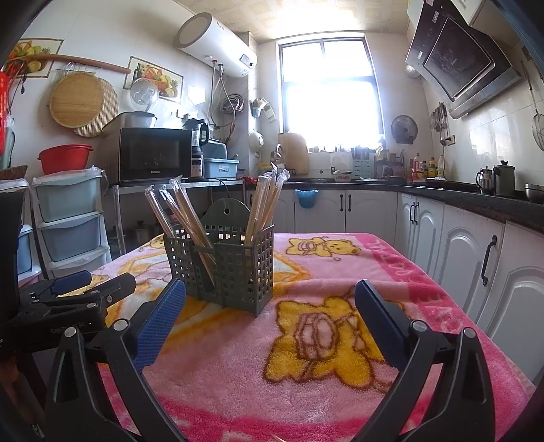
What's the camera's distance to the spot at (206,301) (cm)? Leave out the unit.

31.8

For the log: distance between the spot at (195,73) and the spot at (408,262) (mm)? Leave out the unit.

2116

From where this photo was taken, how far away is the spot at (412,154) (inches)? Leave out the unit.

64.4

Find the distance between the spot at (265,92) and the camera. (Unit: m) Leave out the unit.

2.118

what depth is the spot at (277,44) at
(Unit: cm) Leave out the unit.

196.1

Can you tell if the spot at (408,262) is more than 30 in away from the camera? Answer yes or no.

no

